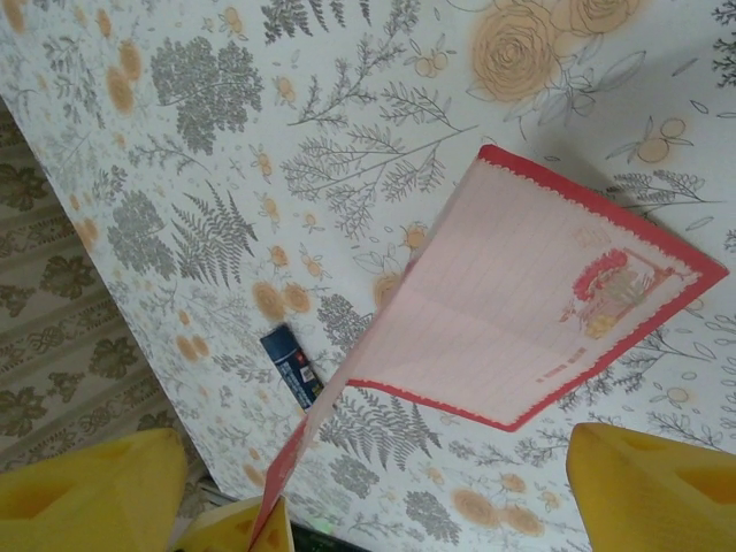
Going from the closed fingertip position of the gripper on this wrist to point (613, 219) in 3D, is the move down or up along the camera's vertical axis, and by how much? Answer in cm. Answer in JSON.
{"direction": "up", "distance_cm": 6.2}

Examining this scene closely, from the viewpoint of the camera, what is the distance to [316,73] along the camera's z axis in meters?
0.28

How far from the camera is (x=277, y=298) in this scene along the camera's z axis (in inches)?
15.93

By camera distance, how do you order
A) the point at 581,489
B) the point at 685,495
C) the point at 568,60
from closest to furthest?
the point at 685,495
the point at 581,489
the point at 568,60

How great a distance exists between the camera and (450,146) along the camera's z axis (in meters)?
0.25

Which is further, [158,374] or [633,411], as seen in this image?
[158,374]

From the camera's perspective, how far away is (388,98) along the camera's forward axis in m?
0.26

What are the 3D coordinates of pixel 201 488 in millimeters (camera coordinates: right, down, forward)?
(-294, 369, 773)

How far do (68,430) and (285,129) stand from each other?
604mm

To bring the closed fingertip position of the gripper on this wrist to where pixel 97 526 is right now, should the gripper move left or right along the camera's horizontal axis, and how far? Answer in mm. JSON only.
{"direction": "left", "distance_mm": 42}

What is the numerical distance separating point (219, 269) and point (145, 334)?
264mm

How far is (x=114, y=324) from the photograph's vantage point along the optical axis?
70.8 cm

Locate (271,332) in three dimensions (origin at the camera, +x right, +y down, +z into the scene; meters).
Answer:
(-0.089, 0.051, 0.404)

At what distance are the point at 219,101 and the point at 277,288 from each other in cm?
15.8

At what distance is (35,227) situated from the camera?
2.115 ft

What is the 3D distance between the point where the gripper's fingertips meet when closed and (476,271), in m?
0.17

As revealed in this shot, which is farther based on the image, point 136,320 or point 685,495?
point 136,320

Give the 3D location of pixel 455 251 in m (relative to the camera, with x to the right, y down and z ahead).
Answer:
(0.045, -0.013, 0.242)

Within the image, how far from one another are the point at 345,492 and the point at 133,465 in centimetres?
46.0

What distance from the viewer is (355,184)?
0.30 meters

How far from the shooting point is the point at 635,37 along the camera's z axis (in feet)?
0.60

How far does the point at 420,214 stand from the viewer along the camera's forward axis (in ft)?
0.92

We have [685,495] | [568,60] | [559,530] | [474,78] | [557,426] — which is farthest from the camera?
[559,530]

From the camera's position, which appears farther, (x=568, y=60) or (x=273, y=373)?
(x=273, y=373)

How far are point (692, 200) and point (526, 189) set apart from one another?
0.07 metres

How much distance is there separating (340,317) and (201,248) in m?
0.17

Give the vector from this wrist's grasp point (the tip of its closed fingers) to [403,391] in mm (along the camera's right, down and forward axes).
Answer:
(23, 52, 246)
